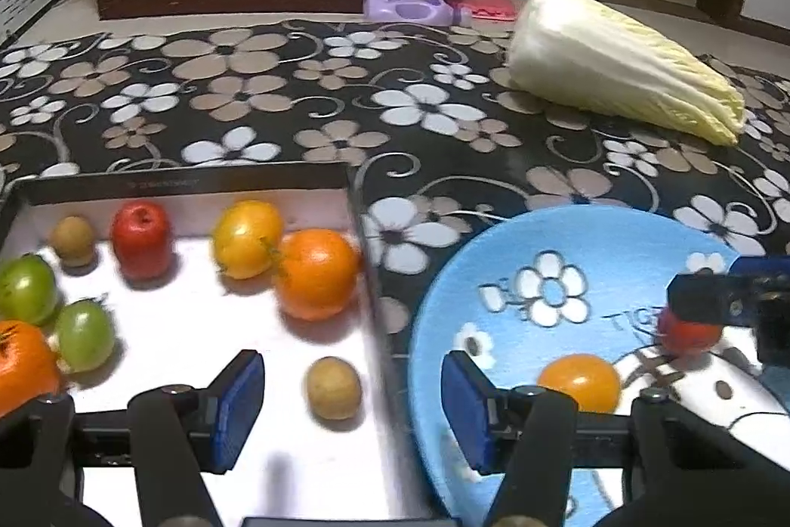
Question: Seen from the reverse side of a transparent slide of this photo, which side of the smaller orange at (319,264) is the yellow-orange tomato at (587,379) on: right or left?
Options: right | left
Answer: left

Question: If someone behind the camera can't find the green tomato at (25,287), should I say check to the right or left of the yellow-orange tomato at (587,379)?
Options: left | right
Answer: left

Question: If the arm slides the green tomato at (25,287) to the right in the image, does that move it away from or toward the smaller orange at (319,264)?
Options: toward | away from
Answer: toward

